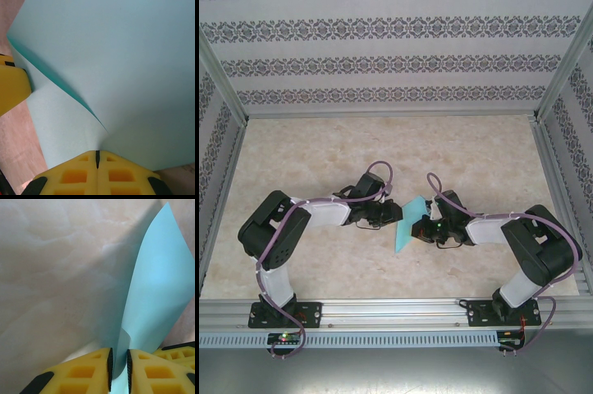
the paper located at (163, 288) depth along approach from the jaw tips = 6.4 centimeters
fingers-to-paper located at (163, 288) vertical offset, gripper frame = up by 1.6 centimeters
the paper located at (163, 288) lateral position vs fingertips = right by 3.8 centimeters
